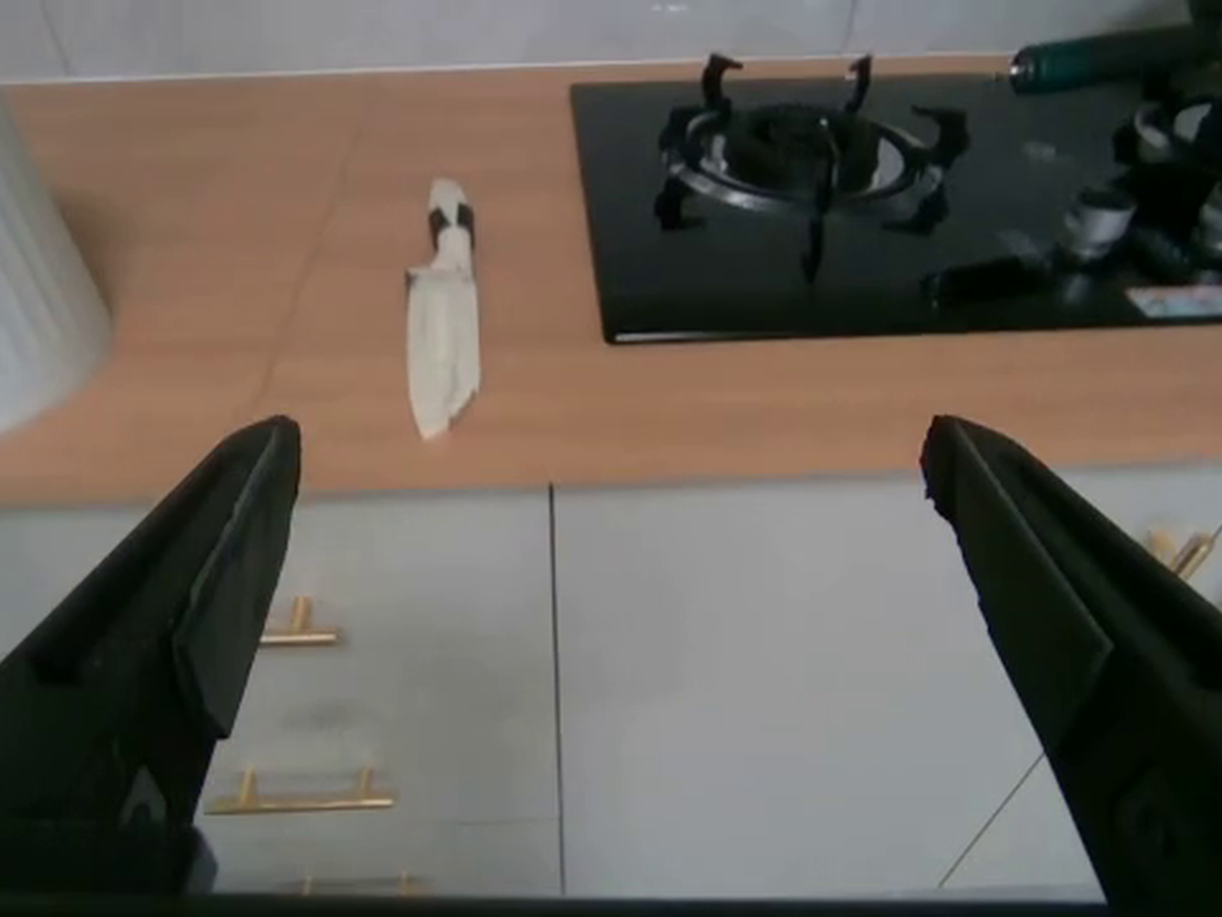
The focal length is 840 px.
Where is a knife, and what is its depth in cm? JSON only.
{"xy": [439, 306], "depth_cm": 49.3}
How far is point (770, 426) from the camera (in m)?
0.441
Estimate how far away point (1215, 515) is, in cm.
46.6
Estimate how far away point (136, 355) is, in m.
0.482
